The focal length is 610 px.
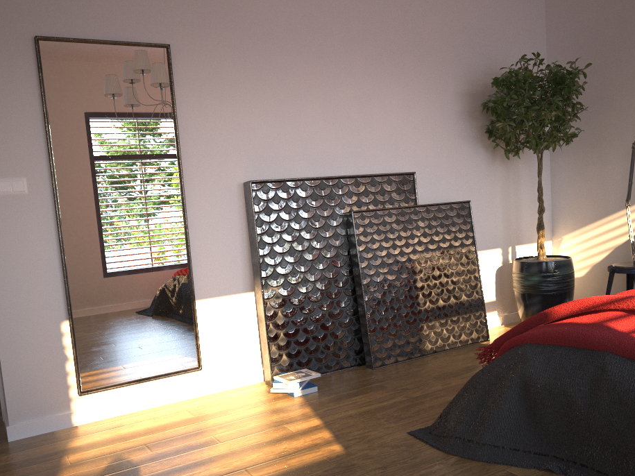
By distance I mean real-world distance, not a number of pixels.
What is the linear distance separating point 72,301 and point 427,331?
223 cm

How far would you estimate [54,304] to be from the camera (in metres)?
3.22

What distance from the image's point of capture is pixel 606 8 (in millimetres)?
4529

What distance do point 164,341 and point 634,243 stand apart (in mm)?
3398

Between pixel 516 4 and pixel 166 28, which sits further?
pixel 516 4

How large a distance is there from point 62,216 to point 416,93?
2.49 meters

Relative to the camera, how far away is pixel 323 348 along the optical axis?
386 centimetres

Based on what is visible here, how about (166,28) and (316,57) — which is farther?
(316,57)

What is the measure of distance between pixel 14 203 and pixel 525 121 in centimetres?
317

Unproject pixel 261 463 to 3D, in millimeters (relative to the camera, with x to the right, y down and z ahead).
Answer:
(-241, 967, 2596)

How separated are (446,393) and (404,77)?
7.25 feet

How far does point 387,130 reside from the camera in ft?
13.9

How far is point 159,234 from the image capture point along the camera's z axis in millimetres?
3470

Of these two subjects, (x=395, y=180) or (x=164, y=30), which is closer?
(x=164, y=30)

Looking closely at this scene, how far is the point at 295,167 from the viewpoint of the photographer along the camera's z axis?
12.8ft

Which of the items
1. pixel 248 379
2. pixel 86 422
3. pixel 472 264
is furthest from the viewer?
pixel 472 264

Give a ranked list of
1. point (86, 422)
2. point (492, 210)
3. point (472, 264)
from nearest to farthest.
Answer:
1. point (86, 422)
2. point (472, 264)
3. point (492, 210)

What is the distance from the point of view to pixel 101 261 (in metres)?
3.32

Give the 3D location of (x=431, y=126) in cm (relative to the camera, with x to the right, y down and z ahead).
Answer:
(82, -80, 444)

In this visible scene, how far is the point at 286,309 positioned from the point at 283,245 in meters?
0.39

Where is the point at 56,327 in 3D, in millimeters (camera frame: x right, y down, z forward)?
(-1362, 470, 3224)

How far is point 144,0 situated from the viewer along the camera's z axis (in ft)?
11.2

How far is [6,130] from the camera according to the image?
3103mm
